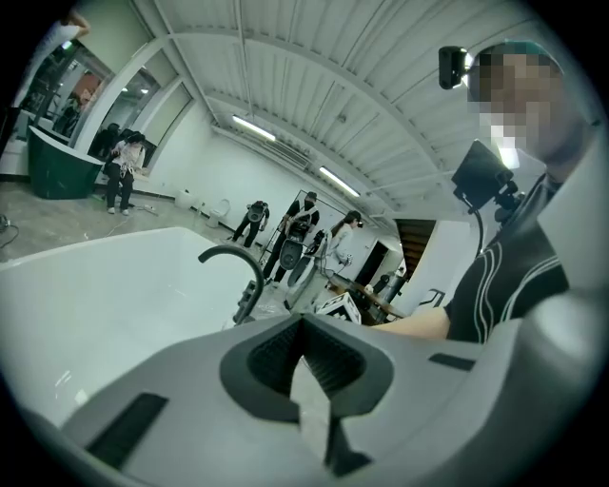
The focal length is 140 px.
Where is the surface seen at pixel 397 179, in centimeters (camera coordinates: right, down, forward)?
(181.7, -121.6, 228.4)

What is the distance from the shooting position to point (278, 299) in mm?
1888

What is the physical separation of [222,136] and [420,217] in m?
5.588

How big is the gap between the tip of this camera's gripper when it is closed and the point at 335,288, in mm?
3882

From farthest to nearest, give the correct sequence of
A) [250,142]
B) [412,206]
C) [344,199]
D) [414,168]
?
1. [344,199]
2. [250,142]
3. [412,206]
4. [414,168]

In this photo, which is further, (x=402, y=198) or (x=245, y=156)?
(x=245, y=156)

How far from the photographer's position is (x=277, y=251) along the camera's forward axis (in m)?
2.070

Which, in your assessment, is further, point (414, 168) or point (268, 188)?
point (268, 188)

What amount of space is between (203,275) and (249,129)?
384.5cm

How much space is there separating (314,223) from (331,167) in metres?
1.990

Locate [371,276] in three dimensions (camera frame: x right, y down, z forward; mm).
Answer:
(2325, 1099, 4400)

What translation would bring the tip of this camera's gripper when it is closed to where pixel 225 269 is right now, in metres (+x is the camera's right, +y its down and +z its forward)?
(-0.521, 0.125, 0.779)

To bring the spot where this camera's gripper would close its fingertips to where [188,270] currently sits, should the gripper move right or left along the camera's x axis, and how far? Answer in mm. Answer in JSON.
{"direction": "left", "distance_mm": 825}

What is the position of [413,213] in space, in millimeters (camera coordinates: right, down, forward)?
(2401, -639, 2578)

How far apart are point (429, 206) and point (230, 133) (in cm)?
501.5

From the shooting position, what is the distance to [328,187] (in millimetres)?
3960

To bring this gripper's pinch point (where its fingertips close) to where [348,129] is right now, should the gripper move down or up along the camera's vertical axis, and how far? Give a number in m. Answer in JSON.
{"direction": "up", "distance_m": 1.858}

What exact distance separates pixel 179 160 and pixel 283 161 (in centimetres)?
274.5

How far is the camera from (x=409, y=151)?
5.115ft

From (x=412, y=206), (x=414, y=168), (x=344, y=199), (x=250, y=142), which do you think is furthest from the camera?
(x=344, y=199)

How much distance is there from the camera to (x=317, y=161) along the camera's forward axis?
130.31 inches

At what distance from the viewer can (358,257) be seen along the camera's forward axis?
458.5 cm

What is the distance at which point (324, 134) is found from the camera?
2253 millimetres

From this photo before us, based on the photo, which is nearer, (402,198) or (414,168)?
(414,168)

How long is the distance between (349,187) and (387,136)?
1546 millimetres

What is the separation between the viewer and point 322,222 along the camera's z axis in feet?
8.207

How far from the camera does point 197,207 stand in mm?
3514
